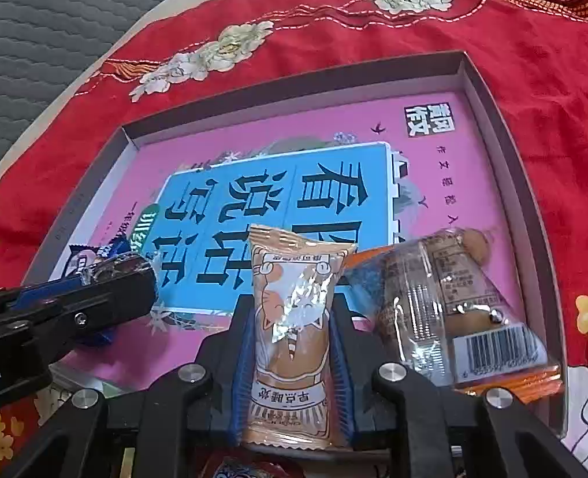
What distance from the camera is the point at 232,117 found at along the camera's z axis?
0.880 feet

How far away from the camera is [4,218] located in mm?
300

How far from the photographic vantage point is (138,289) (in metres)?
0.14

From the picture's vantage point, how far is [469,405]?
0.07 meters

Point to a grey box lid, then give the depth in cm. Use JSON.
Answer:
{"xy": [512, 178], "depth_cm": 13.9}

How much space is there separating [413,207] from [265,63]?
225mm

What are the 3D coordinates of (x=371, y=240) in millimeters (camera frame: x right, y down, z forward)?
(37, 1, 169)

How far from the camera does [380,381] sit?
0.250 ft

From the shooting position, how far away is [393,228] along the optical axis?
16.9 centimetres

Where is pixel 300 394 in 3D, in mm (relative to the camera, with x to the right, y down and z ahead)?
(2, 45, 97)

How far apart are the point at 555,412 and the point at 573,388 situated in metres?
0.04

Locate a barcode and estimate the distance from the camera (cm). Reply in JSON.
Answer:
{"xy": [498, 352], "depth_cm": 8.7}

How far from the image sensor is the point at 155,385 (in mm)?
73

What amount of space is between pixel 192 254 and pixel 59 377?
0.348 feet

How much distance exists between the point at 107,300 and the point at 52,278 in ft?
0.51

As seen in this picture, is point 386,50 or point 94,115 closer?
point 386,50

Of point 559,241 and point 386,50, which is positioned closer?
point 559,241

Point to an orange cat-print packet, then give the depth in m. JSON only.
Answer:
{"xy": [291, 322], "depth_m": 0.106}

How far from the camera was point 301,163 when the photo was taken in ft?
0.72

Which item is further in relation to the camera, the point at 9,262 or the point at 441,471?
the point at 9,262
